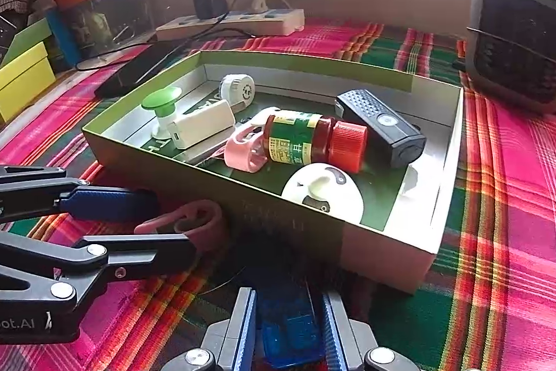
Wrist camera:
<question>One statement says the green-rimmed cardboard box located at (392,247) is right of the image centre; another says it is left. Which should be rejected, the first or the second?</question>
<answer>The second</answer>
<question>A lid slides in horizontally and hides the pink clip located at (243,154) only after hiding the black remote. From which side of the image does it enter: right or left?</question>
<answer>Right</answer>
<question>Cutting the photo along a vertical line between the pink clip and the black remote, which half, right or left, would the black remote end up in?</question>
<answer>Right</answer>
